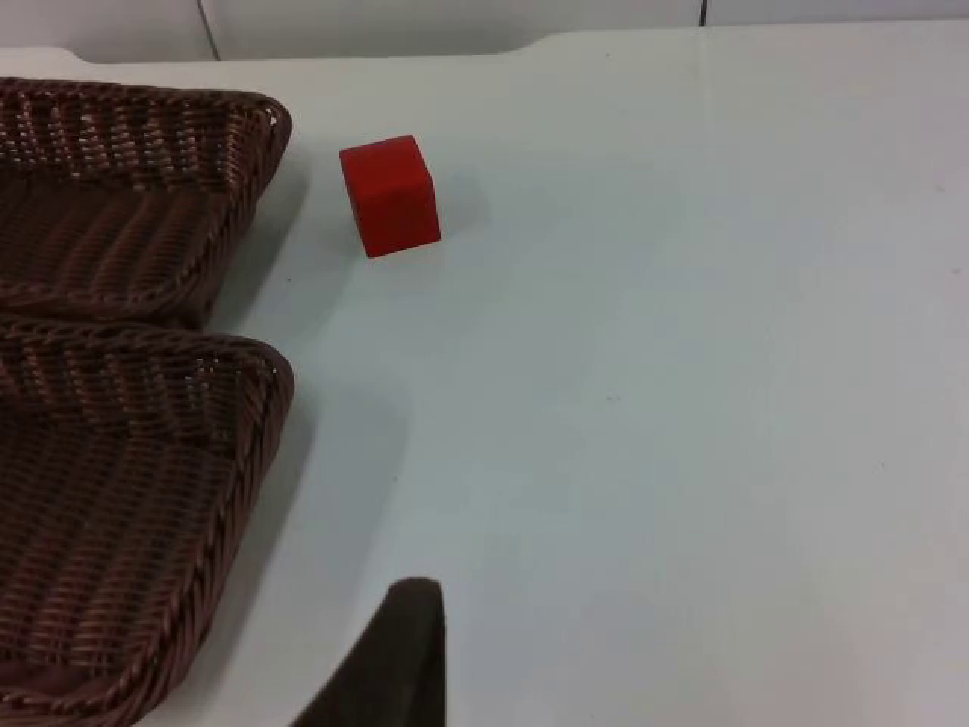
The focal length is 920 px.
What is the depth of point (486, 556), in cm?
43.8
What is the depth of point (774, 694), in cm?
38.6
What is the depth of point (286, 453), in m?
0.488
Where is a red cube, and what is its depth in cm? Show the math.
Location: (389, 196)
Opposite edges: (379, 142), (406, 249)
Size in pixels = √((406 - 379)² + (249 - 142)²) = 110 px
True size ≈ 6.8 cm
Depth = focal length · true size / size in pixels = 920 · 6.8 / 110 = 56.9 cm
